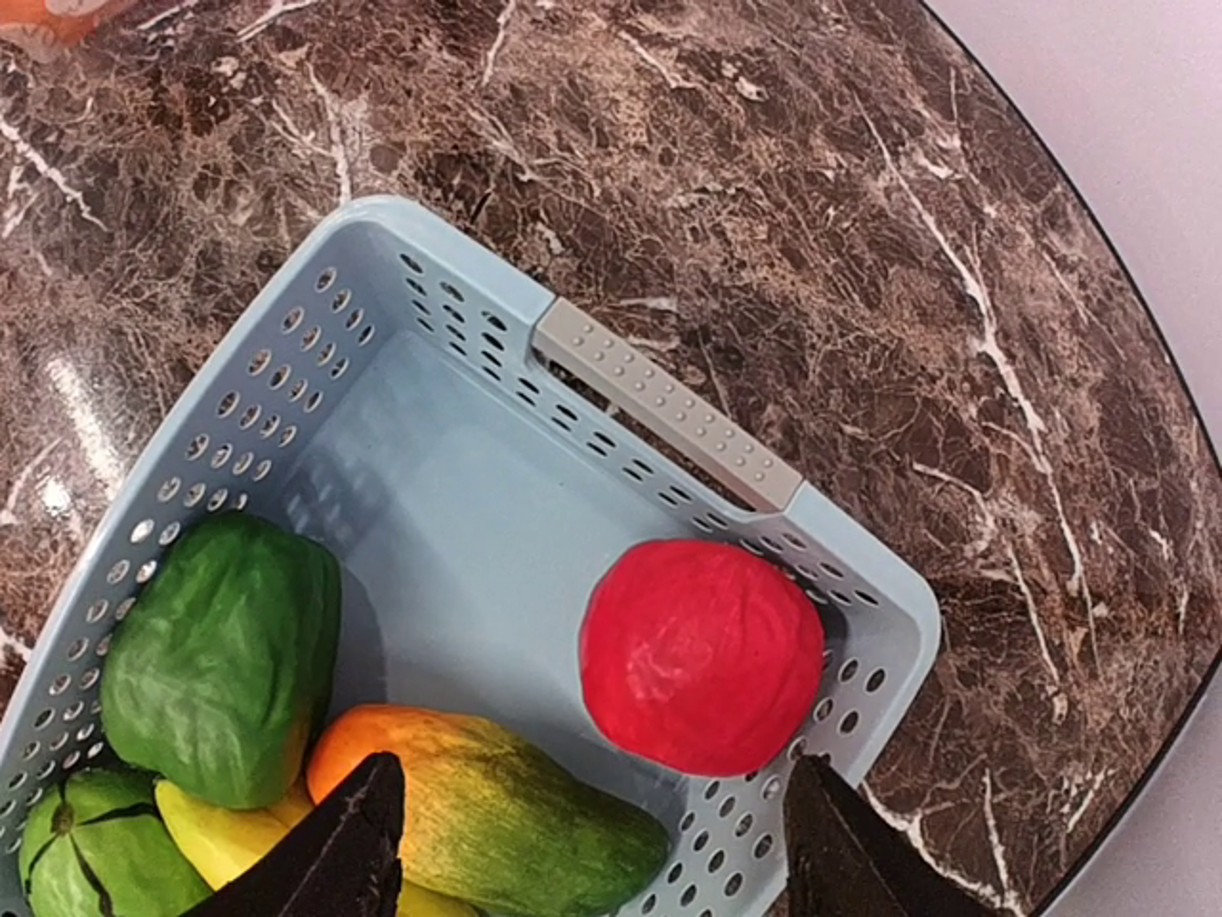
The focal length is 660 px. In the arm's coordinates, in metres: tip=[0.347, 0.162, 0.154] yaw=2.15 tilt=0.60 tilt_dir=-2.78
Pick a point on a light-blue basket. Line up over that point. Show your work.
Light-blue basket: at (379, 409)
Where the gripper would land: (541, 655)
Offset right in the picture ≈ -0.061 m
Offset up in the picture ≈ 0.090 m
Picture right, in the arm's axes = (cos(yaw), sin(yaw)) = (cos(2.15), sin(2.15)) = (-0.547, 0.837)
Picture up, in the arm's axes = (-sin(yaw), cos(yaw)) = (-0.837, -0.547)
Move = offset right × picture right + offset up × picture up = -0.061 × (-0.547, 0.837) + 0.090 × (-0.837, -0.547) = (-0.042, -0.100) m
Goal = tip + move = (0.347, 0.162) + (-0.042, -0.100) = (0.305, 0.062) m
Distance to move = √((-0.042)² + (-0.100)²) = 0.108 m
Lined up before moving (within 0.02 m)? 0.108 ≥ 0.02, so no
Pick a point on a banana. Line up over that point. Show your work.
Banana: at (222, 841)
Where the gripper would land: (541, 655)
Offset right in the picture ≈ -0.103 m
Offset up in the picture ≈ -0.055 m
Picture right, in the arm's axes = (cos(yaw), sin(yaw)) = (cos(2.15), sin(2.15)) = (-0.547, 0.837)
Picture up, in the arm's axes = (-sin(yaw), cos(yaw)) = (-0.837, -0.547)
Move = offset right × picture right + offset up × picture up = -0.103 × (-0.547, 0.837) + (-0.055) × (-0.837, -0.547) = (0.102, -0.056) m
Goal = tip + move = (0.347, 0.162) + (0.102, -0.056) = (0.449, 0.106) m
Distance to move = √(0.102² + (-0.056)²) = 0.116 m
Lined up before moving (within 0.02 m)? 0.116 ≥ 0.02, so no
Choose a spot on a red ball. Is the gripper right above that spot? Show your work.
Red ball: at (701, 644)
Where the gripper would land: (541, 655)
Offset right in the picture ≈ 0.038 m
Offset up in the picture ≈ 0.014 m
Picture right, in the arm's axes = (cos(yaw), sin(yaw)) = (cos(2.15), sin(2.15)) = (-0.547, 0.837)
Picture up, in the arm's axes = (-sin(yaw), cos(yaw)) = (-0.837, -0.547)
Move = offset right × picture right + offset up × picture up = 0.038 × (-0.547, 0.837) + 0.014 × (-0.837, -0.547) = (-0.033, 0.024) m
Goal = tip + move = (0.347, 0.162) + (-0.033, 0.024) = (0.314, 0.186) m
Distance to move = √((-0.033)² + 0.024²) = 0.041 m
Lined up (within 0.02 m)? 0.041 ≥ 0.02, so no
